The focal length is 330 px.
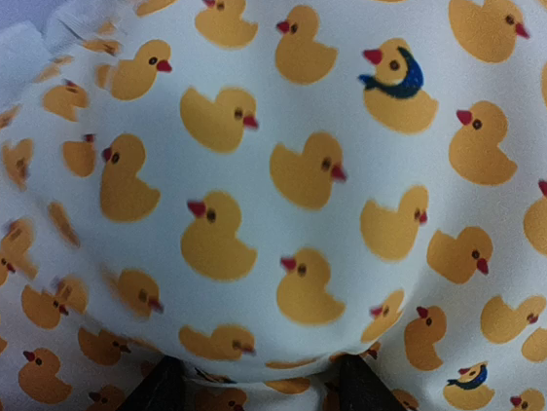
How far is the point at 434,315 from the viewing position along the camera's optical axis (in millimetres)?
80

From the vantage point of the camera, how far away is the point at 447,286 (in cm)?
8.0

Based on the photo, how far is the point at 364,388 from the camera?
74 mm

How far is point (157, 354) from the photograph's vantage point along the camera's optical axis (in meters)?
0.09

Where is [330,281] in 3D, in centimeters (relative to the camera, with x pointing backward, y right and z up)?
(-8.1, 1.4, -1.9)

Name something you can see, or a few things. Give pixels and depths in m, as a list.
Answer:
- cushion [282,168]: 0.079 m

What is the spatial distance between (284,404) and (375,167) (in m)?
0.07

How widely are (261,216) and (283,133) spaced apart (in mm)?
21

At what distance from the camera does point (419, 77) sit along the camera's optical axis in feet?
0.24

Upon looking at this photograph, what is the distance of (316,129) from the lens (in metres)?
0.08

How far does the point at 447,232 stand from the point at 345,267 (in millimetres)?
30

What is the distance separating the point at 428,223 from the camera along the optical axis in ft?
0.26

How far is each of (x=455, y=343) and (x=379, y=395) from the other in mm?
27

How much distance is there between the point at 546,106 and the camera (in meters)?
0.07

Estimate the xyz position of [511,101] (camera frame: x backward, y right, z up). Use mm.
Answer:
(-72, 65, 28)
